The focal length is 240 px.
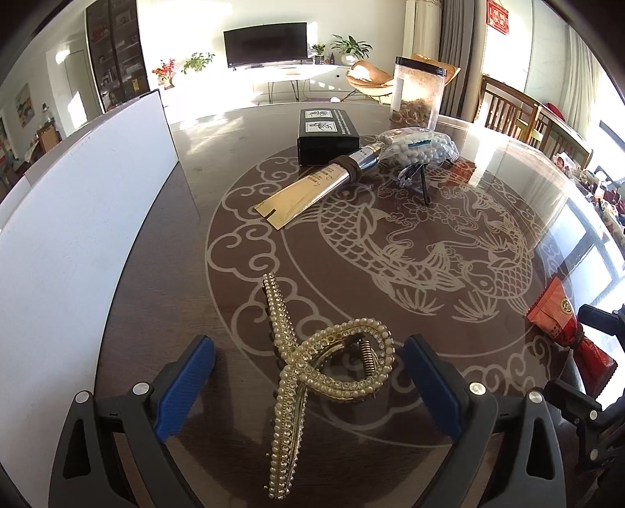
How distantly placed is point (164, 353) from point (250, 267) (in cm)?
7.5

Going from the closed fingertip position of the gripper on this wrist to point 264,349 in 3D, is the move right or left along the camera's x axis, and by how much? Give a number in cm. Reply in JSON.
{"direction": "left", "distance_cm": 2.1}

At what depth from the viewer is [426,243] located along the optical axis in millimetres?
157

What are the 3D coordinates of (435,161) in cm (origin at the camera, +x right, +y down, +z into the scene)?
(10.8, -9.1, 16.5)

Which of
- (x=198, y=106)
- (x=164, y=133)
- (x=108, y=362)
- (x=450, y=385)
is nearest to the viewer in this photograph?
(x=450, y=385)

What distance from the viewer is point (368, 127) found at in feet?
0.97

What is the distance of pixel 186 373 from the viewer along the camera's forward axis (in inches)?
3.10

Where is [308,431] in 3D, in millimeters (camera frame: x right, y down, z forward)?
(1, 72, 91)

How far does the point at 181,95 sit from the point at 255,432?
3091mm

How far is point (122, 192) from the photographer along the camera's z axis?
0.14 meters

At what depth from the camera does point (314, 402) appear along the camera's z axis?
0.327ft

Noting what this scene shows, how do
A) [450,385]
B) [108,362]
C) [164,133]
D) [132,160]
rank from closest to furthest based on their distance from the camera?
[450,385]
[108,362]
[132,160]
[164,133]

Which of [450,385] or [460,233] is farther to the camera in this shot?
[460,233]

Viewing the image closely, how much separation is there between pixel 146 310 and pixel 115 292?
4.1 centimetres

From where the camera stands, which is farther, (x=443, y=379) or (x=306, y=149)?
(x=306, y=149)

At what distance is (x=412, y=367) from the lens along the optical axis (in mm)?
96

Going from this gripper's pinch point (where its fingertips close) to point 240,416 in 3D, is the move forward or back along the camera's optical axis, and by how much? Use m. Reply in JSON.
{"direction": "back", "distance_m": 0.036}

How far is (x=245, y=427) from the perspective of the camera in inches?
3.62

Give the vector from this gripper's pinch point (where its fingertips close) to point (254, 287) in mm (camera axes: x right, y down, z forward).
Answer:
(-30, -25, 7)

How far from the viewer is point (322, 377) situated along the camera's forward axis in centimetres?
8.3

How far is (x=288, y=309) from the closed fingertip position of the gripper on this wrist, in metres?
0.02

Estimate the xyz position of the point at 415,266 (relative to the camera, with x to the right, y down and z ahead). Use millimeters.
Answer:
(71, -3, 145)

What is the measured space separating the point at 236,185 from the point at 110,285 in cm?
13.7

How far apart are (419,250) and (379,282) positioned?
0.141 feet

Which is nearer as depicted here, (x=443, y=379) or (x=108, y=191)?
(x=443, y=379)

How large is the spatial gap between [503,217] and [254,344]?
25.3cm

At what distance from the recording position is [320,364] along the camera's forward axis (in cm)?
10.4
